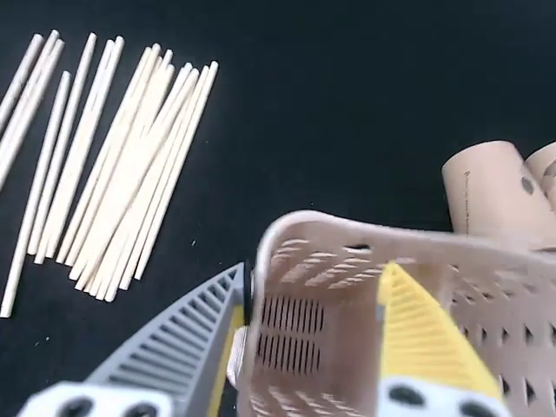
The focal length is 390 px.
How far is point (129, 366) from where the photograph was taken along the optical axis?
8.2 cm

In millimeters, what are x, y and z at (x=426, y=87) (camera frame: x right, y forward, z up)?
(140, 350, 103)

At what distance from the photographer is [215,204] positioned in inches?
11.84

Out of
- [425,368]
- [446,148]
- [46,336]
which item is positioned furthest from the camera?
[446,148]

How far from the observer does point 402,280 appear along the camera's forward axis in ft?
0.389

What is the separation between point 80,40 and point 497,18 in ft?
1.263

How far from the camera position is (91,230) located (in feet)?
0.929

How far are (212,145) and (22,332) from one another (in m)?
0.185

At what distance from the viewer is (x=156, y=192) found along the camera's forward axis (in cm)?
29.9

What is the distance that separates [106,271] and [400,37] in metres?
0.319

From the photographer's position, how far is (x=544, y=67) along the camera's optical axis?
1.217 feet

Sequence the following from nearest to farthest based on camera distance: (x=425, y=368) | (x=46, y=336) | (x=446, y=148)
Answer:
1. (x=425, y=368)
2. (x=46, y=336)
3. (x=446, y=148)

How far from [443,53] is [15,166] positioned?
372mm

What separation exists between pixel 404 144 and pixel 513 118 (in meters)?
0.107

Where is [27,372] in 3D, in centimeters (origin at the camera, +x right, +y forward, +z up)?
(-15.5, 25.5, -10.9)

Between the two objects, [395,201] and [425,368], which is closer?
[425,368]

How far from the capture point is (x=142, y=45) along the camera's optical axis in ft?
1.102

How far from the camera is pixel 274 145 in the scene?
1.053ft

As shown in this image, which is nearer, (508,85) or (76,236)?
(76,236)

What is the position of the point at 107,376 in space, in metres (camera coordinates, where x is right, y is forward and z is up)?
(-0.032, 0.079, -0.035)

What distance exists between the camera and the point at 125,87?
323 millimetres

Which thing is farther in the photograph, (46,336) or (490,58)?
(490,58)

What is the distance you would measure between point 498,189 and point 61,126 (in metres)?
0.327
